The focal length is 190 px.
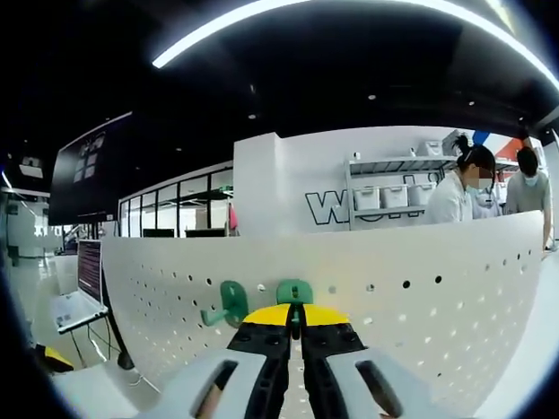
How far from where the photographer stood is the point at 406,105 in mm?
1916

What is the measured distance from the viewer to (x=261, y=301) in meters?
0.13

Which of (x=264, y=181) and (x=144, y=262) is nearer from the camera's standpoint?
(x=144, y=262)

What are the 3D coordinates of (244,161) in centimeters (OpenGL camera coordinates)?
(-54.4, 73.4, -284.2)

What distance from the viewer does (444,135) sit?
76.45 inches

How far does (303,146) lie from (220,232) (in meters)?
1.91

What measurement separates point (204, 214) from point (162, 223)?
1523mm

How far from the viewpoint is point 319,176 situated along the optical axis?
2.64 metres

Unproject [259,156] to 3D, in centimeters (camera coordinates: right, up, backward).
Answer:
(-29.9, 78.9, -275.3)

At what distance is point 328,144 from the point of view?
8.609 feet

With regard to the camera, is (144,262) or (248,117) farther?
(248,117)

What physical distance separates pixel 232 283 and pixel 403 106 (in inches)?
115.75

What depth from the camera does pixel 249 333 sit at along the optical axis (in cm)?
7.2

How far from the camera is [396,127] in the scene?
7.401ft

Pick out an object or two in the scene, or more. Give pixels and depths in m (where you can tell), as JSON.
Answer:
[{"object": "laptop", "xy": [71, 295]}, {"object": "white pegboard", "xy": [425, 300], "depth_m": 0.091}]

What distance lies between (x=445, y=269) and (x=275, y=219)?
2.49 m

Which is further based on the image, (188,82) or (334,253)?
(188,82)

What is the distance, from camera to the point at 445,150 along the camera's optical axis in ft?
5.68
